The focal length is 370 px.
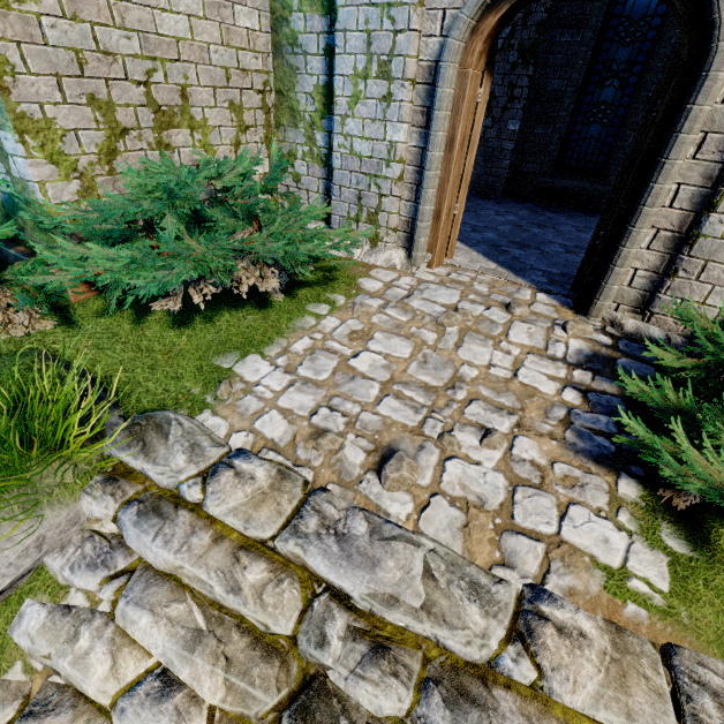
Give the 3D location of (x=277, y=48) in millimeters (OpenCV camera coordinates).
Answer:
(-1047, -3852, 4553)

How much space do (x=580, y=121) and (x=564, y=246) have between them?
158 inches

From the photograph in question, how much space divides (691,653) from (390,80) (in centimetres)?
503

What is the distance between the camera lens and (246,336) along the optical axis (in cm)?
363

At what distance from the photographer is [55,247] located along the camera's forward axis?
304 centimetres

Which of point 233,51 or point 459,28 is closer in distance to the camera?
point 459,28

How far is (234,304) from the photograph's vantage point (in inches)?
156

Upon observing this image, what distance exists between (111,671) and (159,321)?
2.77 metres

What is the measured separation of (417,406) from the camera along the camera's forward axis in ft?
9.86

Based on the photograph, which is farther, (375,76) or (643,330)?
(375,76)

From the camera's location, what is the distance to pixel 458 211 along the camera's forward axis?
15.4 ft

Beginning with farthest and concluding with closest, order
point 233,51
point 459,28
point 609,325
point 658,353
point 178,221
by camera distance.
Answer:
point 233,51
point 609,325
point 459,28
point 178,221
point 658,353

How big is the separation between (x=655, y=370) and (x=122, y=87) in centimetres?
552

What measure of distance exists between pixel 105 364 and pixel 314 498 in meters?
2.34

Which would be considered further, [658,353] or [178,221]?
[178,221]

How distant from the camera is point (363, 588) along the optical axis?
6.54 ft

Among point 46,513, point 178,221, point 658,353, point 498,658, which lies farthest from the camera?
point 178,221

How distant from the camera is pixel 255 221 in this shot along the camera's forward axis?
11.7ft

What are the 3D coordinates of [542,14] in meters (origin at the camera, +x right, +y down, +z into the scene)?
(3.36, -6.47, 6.91)

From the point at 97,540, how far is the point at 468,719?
8.08ft

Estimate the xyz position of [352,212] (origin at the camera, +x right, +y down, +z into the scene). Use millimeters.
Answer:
(-131, -1950, 4831)

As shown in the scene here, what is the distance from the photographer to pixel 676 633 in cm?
189

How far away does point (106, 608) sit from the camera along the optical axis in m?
2.34
